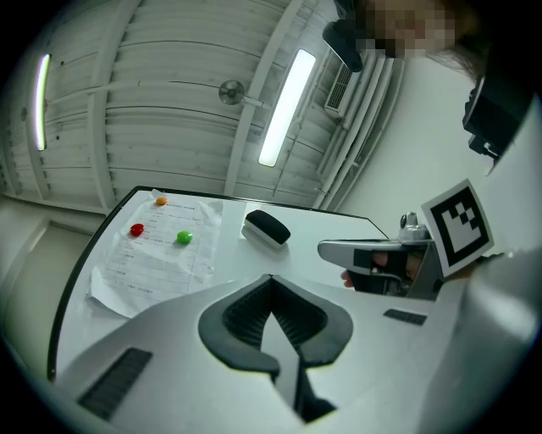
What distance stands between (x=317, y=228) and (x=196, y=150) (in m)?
1.43

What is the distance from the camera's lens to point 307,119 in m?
1.30

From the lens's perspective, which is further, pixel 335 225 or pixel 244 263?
pixel 335 225

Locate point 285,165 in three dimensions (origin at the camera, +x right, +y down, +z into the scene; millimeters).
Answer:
(197, -650, 1608)

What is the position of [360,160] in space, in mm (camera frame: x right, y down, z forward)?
(1263, -772, 1511)

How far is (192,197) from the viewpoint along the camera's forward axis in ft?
1.08

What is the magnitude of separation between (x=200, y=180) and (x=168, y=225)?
1393 millimetres

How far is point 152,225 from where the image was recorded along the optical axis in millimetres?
213

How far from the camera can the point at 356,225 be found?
0.60 m

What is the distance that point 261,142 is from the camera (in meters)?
1.16

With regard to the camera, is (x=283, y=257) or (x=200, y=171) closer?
(x=283, y=257)

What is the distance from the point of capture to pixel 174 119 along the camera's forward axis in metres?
0.90

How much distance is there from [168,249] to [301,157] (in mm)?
1743

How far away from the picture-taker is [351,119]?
1.15 meters

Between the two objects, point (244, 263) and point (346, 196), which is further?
point (346, 196)

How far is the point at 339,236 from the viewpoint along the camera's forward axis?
0.44m

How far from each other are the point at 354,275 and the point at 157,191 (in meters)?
0.46

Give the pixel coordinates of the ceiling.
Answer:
(169, 102)
